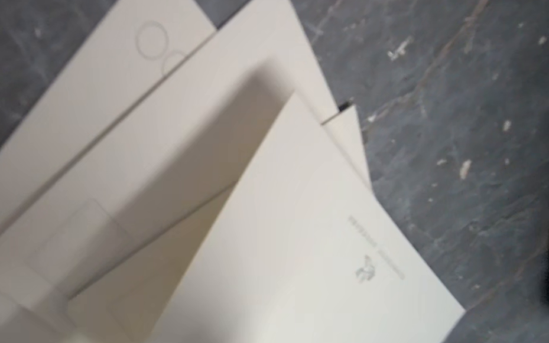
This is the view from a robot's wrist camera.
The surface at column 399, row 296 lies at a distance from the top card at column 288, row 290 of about 0.06 m.
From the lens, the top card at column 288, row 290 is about 0.12 m away.
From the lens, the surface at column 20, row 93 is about 0.07 m away.
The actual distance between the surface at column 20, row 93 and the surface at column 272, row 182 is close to 0.06 m.
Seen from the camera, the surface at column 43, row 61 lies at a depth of 0.07 m.
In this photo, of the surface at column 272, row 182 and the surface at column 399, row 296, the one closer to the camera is the surface at column 272, row 182.
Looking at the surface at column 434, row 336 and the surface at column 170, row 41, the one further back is the surface at column 434, row 336.
